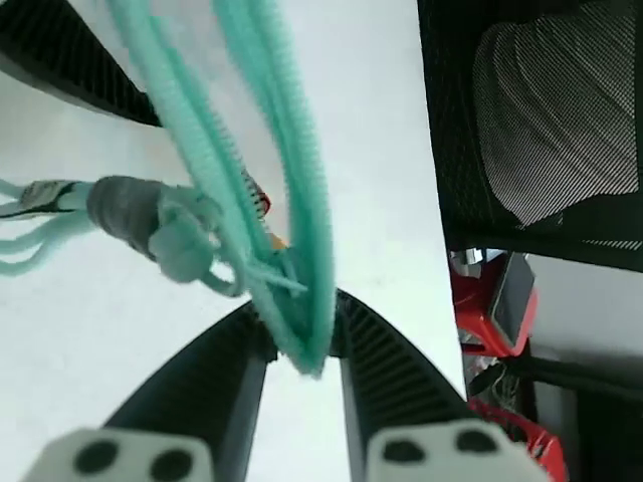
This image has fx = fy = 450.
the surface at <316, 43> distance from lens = 37.9cm
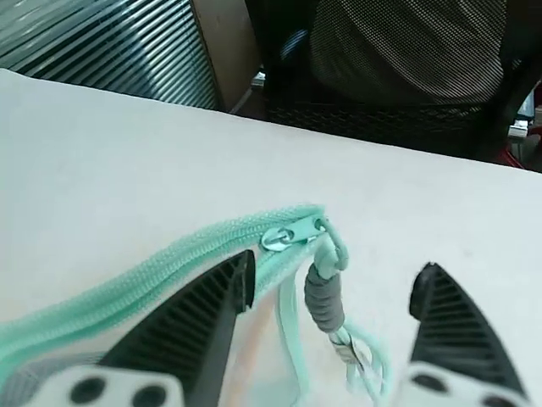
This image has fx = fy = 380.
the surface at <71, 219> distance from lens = 40.6cm
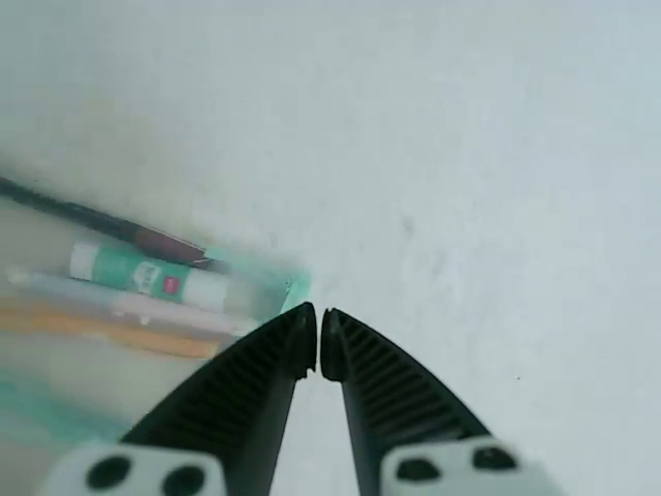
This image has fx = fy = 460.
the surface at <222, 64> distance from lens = 26.9cm
